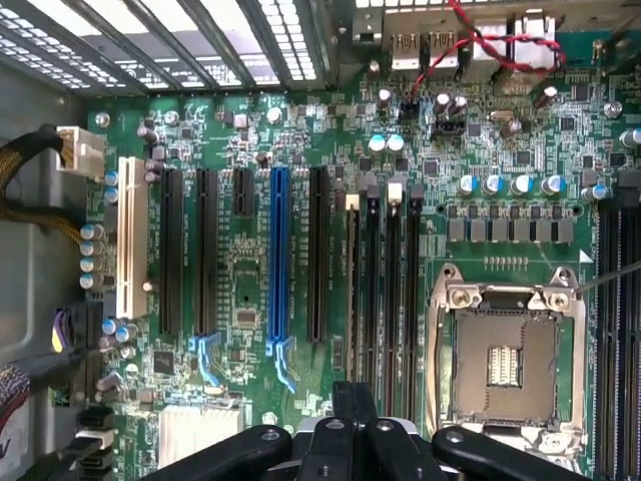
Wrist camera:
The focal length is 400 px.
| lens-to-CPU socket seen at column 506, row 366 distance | 0.200 m. |
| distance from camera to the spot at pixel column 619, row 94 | 0.194 m. |
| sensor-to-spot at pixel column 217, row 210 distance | 0.218 m. |
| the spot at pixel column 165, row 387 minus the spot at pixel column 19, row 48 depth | 0.053 m. |
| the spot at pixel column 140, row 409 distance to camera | 0.223 m. |
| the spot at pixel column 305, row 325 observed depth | 0.213 m. |
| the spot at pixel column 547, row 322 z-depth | 0.196 m. |
